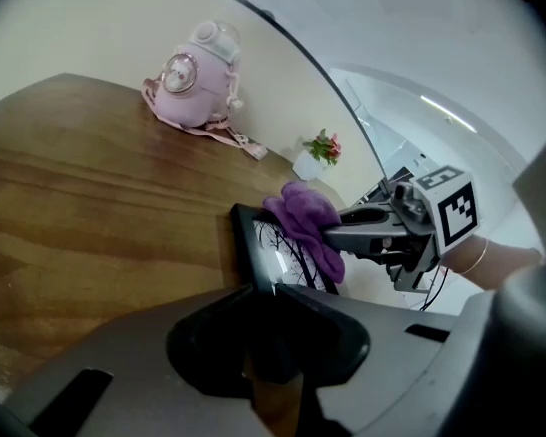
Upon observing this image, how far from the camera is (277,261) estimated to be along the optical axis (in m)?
0.144

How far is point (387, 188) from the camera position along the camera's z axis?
107.2cm

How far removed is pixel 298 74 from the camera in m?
0.276

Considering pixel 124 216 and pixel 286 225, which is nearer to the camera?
pixel 124 216

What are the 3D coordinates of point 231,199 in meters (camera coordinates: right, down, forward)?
(-0.049, -0.023, 0.172)

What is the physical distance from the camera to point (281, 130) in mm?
389

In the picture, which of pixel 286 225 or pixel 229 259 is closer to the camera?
pixel 229 259

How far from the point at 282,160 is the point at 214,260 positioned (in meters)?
0.386

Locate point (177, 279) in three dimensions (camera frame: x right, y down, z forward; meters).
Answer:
(-0.062, 0.041, 0.085)

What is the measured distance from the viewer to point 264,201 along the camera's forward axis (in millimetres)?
182

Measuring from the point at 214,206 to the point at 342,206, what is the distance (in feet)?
1.820

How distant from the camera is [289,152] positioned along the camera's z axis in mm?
459

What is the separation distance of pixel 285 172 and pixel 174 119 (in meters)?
0.269

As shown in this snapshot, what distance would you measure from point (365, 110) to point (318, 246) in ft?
14.298

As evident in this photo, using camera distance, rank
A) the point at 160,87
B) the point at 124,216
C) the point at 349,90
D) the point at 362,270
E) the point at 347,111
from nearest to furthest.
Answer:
1. the point at 124,216
2. the point at 160,87
3. the point at 362,270
4. the point at 347,111
5. the point at 349,90

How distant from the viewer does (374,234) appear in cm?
14.8

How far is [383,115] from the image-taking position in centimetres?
277.0

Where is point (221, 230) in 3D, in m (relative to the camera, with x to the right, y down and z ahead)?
(-0.048, 0.011, 0.135)

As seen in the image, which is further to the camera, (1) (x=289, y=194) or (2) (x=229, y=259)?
(1) (x=289, y=194)

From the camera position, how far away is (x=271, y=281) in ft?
0.402

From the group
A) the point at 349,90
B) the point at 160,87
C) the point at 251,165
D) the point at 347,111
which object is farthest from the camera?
the point at 349,90

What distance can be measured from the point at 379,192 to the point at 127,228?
4.727ft

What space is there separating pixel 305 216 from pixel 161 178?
15.8 cm
